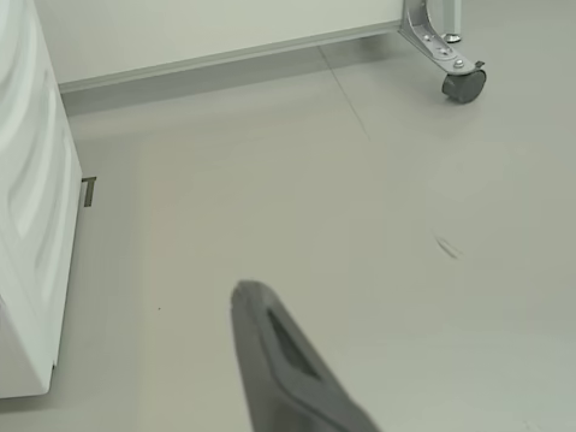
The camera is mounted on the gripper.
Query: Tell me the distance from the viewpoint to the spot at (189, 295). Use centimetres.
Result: 72.0 cm
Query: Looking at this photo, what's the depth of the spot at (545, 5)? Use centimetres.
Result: 130.6 cm
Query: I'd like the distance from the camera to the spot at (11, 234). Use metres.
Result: 0.518 m
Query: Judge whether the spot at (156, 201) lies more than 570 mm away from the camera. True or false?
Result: True
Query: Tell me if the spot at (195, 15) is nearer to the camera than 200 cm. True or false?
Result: True
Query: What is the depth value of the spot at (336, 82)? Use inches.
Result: 44.4 in
